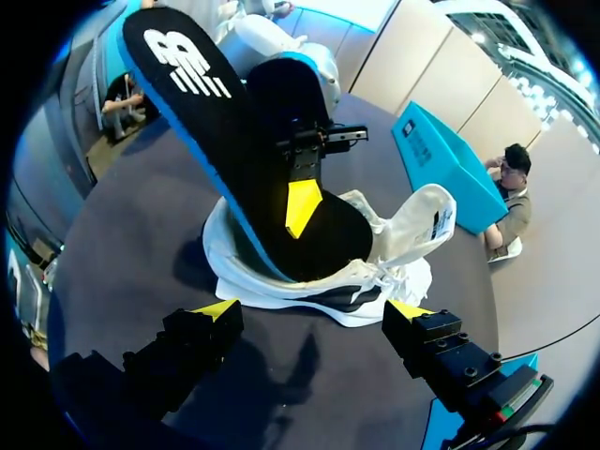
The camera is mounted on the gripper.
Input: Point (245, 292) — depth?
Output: 187 millimetres
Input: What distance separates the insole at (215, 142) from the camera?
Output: 63 millimetres
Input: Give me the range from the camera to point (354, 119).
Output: 538 millimetres
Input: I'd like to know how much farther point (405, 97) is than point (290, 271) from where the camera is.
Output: 1448 millimetres
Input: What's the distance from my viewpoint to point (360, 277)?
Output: 146 millimetres
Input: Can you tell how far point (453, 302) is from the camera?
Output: 302 millimetres
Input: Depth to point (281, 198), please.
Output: 125 millimetres
